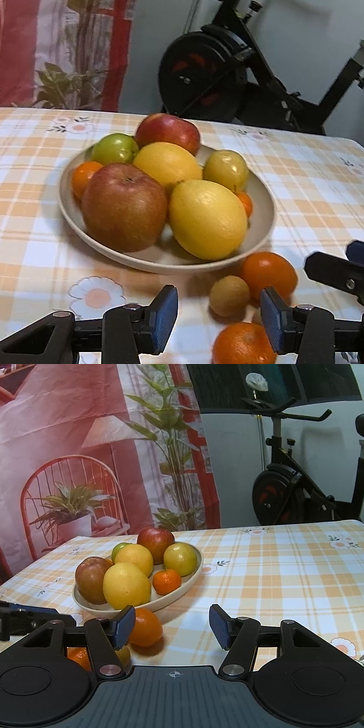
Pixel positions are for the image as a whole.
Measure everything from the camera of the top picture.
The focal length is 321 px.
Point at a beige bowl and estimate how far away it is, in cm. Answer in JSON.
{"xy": [262, 223], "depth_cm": 28.3}
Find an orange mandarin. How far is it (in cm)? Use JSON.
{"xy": [269, 274], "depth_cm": 22.1}
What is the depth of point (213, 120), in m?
1.399
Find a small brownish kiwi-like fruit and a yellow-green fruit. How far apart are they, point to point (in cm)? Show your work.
Small brownish kiwi-like fruit: at (229, 296), depth ≈ 20.7 cm
Yellow-green fruit: at (226, 170), depth ≈ 30.1 cm
Gap across the image ≈ 9.7 cm
Depth gap = 30.1 - 20.7 = 9.4 cm
Distance = sqrt(gap across the image^2 + depth gap^2) = sqrt(9.7^2 + 9.4^2) = 13.5 cm
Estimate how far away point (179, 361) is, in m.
0.182
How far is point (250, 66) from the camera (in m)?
1.206
